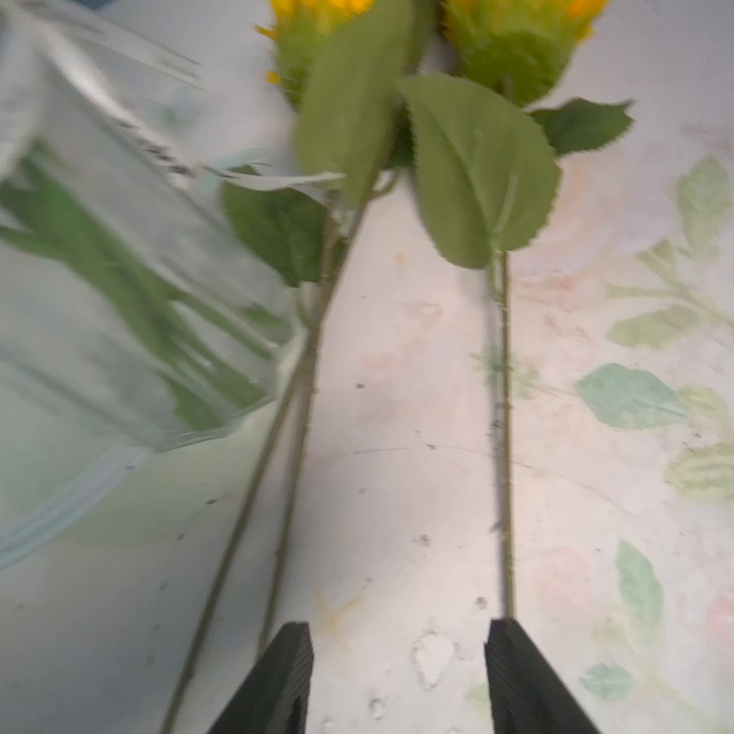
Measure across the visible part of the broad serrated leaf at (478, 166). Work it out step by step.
True size ≈ 6.2 cm
Opposite edges: (416, 177), (552, 155)
Size in the image = √((552 - 416)² + (177 - 155)²) = 138 px
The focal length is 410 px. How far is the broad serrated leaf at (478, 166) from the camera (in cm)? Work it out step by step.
Distance from the camera = focal length · true size / size in the image = 410 · 6.2 / 138 = 18.4 cm
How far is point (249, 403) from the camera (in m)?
0.196
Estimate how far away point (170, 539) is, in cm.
20.3
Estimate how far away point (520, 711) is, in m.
0.070
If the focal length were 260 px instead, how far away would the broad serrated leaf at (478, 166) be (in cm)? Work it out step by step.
Distance from the camera = focal length · true size / size in the image = 260 · 6.2 / 138 = 11.7 cm
